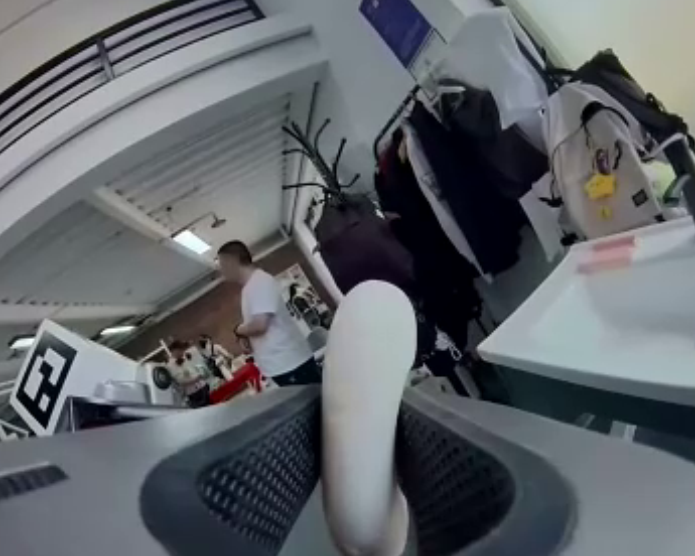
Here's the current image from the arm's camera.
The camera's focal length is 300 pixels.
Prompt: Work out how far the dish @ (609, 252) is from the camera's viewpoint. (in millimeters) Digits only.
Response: 514

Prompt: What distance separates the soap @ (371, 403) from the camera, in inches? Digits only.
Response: 3.8

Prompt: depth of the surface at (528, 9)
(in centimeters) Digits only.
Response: 87.0

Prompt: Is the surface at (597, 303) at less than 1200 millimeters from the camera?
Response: Yep

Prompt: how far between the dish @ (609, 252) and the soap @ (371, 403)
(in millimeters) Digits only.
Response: 690

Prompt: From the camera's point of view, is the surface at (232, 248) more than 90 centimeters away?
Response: Yep

